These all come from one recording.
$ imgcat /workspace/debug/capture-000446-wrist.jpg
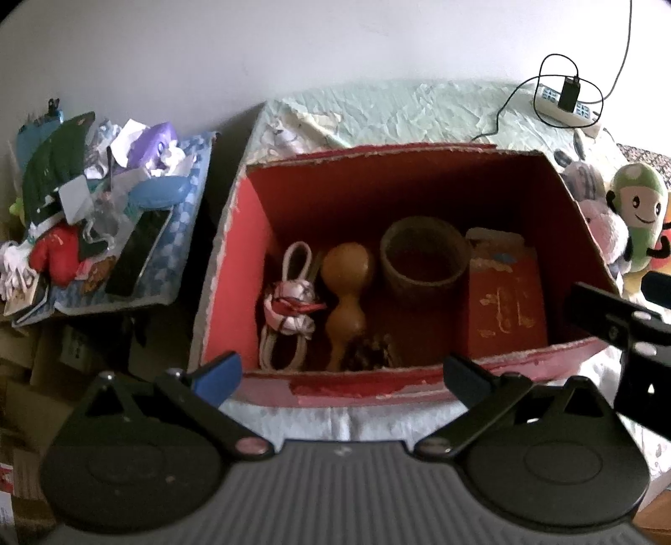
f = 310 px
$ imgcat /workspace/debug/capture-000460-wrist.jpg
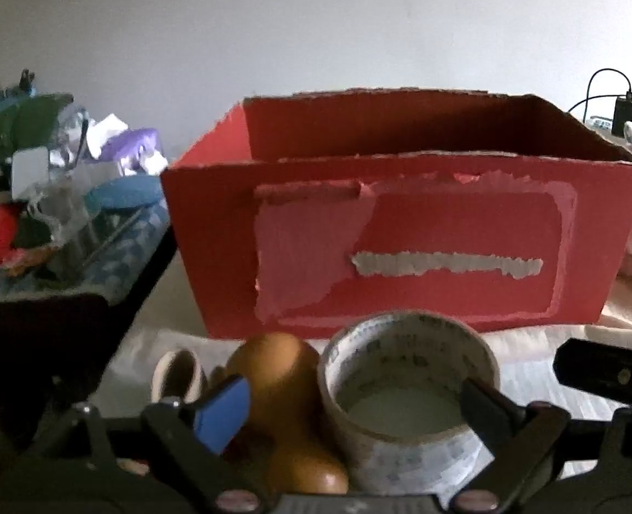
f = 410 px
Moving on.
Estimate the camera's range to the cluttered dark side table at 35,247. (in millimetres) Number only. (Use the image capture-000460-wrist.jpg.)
486
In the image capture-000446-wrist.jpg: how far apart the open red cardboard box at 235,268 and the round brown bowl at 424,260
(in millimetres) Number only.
198
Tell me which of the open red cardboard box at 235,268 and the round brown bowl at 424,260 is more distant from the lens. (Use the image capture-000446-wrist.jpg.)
round brown bowl
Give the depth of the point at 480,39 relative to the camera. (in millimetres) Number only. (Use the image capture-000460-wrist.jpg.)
638
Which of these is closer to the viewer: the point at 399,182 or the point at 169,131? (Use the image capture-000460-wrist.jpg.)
point at 399,182
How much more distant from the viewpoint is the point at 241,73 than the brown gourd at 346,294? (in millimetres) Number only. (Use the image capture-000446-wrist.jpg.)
255
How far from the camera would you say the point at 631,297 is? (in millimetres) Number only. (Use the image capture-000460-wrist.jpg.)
267
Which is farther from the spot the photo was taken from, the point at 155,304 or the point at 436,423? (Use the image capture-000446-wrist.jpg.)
point at 155,304
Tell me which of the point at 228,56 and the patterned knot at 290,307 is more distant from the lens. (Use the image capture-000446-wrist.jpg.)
point at 228,56
